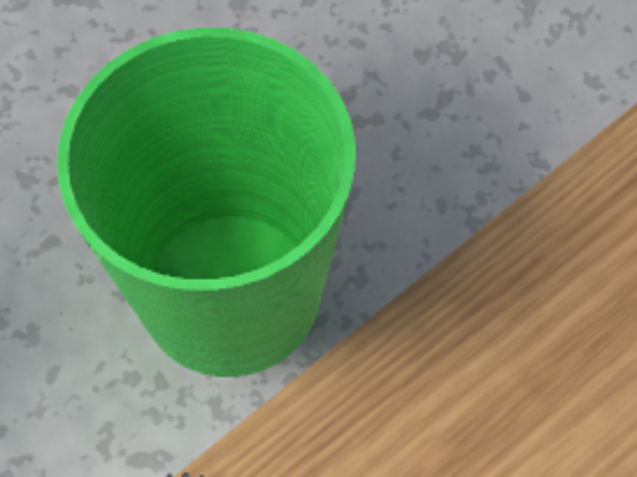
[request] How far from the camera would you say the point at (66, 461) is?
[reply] 22.6 inches.
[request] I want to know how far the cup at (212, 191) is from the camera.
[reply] 23.3 inches.
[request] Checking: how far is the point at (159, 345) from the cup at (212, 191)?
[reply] 2.0 inches.
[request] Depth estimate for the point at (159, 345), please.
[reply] 22.9 inches.
